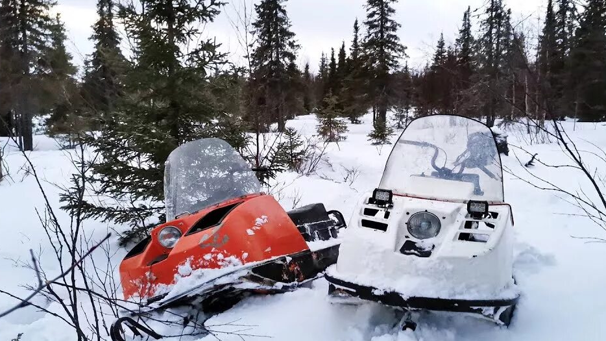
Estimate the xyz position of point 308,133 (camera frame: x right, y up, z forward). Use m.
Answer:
(0.37, 2.13, 23.33)

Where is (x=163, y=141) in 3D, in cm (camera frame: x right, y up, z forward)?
(-195, 40, 596)

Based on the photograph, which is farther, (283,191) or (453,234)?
(283,191)

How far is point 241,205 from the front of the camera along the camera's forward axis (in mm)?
3882

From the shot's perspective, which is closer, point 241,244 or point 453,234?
point 453,234

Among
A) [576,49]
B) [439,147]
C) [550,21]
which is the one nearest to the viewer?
[439,147]

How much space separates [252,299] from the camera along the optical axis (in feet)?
12.8

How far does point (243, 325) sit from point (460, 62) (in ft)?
76.8

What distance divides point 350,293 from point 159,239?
6.26 ft

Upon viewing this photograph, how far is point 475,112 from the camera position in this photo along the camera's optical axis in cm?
2072

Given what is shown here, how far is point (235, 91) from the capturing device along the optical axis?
697 centimetres

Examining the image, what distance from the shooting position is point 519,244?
4656 millimetres

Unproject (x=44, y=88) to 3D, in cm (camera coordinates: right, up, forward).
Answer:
(-1228, 394, 2067)

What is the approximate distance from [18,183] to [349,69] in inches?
1064

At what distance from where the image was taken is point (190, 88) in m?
6.51

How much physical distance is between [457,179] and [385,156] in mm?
12040

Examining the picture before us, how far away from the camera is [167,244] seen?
3.84m

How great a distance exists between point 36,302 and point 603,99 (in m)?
29.4

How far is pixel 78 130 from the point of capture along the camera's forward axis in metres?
4.27

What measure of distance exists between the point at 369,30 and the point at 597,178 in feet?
69.7

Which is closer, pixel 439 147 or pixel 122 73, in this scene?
pixel 439 147

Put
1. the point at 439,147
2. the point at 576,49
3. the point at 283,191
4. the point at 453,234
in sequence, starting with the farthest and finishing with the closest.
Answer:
1. the point at 576,49
2. the point at 283,191
3. the point at 439,147
4. the point at 453,234

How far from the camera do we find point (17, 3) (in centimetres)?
2235
